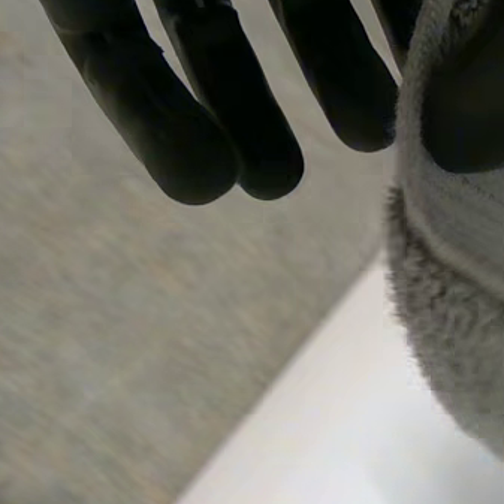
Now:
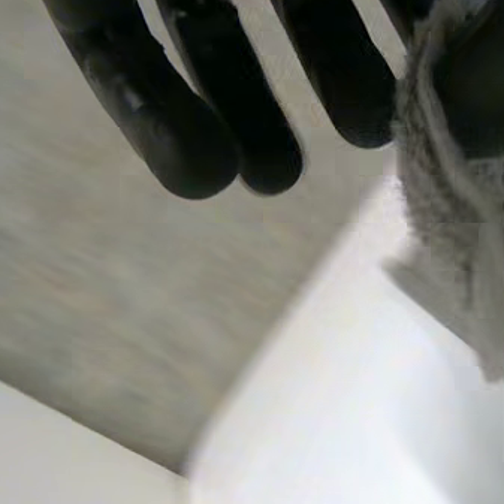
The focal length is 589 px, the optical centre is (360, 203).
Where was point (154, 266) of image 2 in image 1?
[109, 349]
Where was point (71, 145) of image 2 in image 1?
[28, 209]
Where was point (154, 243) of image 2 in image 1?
[111, 322]
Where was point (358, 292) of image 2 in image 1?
[331, 403]
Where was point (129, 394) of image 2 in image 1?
[64, 492]
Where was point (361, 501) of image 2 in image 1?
out of view
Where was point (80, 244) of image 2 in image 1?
[26, 319]
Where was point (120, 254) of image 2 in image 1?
[71, 333]
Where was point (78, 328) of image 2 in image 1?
[14, 414]
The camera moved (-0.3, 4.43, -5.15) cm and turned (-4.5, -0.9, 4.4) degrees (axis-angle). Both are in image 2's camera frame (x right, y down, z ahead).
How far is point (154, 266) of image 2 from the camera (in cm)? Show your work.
Same point in image 1: (109, 349)
Lens distortion: small
With the camera's turn undone = (109, 349) rotated by (4.5, 0.9, -4.4) degrees = (134, 318)
Shift in y = 318 - 266 = 52 px
Pixels from centre = 318 - 203 = 115 px
Depth = (focal length × move down - pixels from centre × move ahead) / shift = (589 × 4.43 - 115 × (-5.15)) / 52 = (2609.27 - (-592.25)) / 52 = 3201.52 / 52 = 61.6 cm
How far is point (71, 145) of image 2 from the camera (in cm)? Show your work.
Same point in image 1: (28, 209)
Lens distortion: small
With the camera's turn undone = (28, 209) rotated by (4.5, 0.9, -4.4) degrees = (40, 188)
Shift in y = 188 - 145 = 43 px
Pixels from centre = 188 - 203 = -15 px
Depth = (focal length × move down - pixels from centre × move ahead) / shift = (589 × 4.43 - (-15) × (-5.15)) / 43 = (2609.27 - 77.25) / 43 = 2532.02 / 43 = 58.9 cm
